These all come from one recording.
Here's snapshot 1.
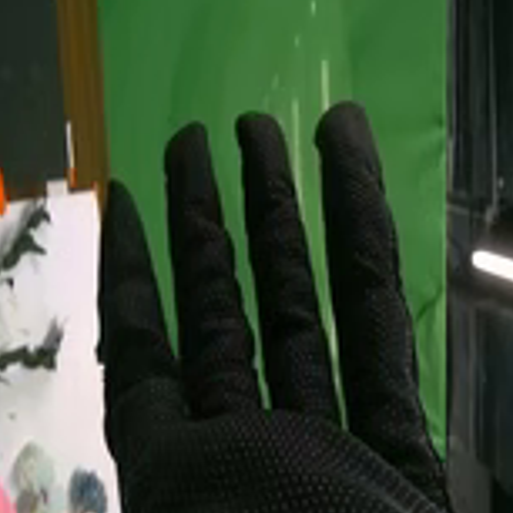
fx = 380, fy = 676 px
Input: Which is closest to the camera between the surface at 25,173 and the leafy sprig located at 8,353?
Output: leafy sprig located at 8,353
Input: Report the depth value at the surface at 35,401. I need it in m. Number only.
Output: 0.301
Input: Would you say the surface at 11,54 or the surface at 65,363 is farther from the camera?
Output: surface at 65,363
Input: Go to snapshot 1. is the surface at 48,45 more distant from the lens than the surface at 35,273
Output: Yep
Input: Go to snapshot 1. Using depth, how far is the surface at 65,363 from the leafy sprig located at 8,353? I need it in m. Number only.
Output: 0.089
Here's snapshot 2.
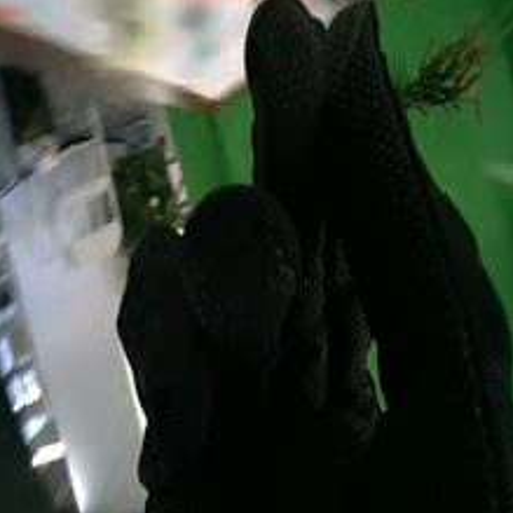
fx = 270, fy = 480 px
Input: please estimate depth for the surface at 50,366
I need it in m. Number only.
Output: 2.688
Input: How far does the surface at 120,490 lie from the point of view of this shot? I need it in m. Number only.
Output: 2.744
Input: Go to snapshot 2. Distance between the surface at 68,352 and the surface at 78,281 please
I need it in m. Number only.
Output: 0.431
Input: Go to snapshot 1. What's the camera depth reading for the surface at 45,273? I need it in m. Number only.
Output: 0.335
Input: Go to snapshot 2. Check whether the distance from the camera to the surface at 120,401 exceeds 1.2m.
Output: Yep
